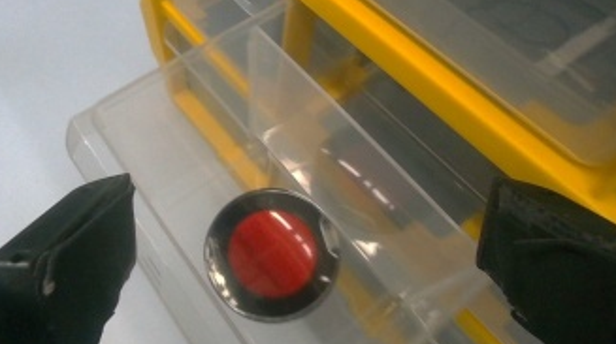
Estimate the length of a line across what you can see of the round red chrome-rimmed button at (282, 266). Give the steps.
Physical size ≈ 5.9 cm
Endpoints: (224, 208), (316, 299)
Size in the image = √((316 − 224)² + (299 − 208)²) = 129 px
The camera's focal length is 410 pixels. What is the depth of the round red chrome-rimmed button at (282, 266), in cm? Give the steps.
Distance = focal length × physical size / size in the image = 410 × 5.9 / 129 = 18.8 cm
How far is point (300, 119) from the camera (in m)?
0.160
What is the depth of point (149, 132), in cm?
15.5
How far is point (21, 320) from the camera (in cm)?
6.2
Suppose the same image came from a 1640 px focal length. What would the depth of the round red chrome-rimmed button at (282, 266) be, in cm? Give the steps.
Distance = focal length × physical size / size in the image = 1640 × 5.9 / 129 = 75.0 cm
